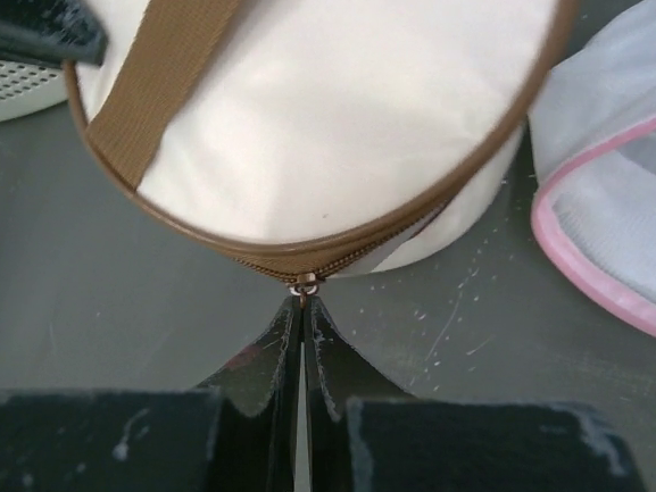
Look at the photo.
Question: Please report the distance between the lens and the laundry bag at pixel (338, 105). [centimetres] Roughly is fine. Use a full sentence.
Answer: The z-distance from the camera to the laundry bag at pixel (338, 105) is 12 centimeters.

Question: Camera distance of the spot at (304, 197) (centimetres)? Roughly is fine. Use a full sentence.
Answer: The distance from the camera to the spot at (304, 197) is 12 centimeters.

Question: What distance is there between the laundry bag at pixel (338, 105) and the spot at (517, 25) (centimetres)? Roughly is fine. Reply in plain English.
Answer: Straight-line distance, the laundry bag at pixel (338, 105) to the spot at (517, 25): 5 centimeters.

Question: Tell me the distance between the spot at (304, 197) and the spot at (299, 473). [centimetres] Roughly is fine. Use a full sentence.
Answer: The spot at (299, 473) lies at a distance from the spot at (304, 197) of about 7 centimeters.

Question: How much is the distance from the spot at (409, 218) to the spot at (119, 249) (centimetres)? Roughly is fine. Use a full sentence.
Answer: In the real scene, the spot at (409, 218) and the spot at (119, 249) are separated by 31 centimeters, point to point.

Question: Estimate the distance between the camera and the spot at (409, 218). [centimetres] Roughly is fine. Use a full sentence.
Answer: By my estimate, the spot at (409, 218) is 12 centimeters from the camera.

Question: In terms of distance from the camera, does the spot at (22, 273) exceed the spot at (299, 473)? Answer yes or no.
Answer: Yes

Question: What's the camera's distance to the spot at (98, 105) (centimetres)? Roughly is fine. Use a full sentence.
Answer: Seen from the camera, the spot at (98, 105) lies at a depth of 14 centimeters.

